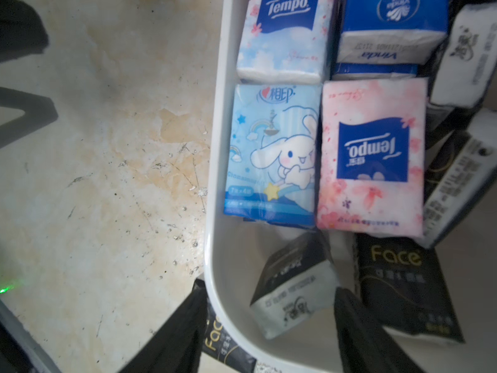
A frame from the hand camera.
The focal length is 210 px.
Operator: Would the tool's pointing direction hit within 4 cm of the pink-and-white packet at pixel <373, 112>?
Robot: No.
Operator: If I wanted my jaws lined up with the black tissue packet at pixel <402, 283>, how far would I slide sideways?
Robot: Maybe 7.7 cm to the right.
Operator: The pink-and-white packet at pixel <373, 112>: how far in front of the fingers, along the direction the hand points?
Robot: Something like 4.3 cm.
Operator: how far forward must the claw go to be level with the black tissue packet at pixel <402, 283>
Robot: It's 1.8 cm.
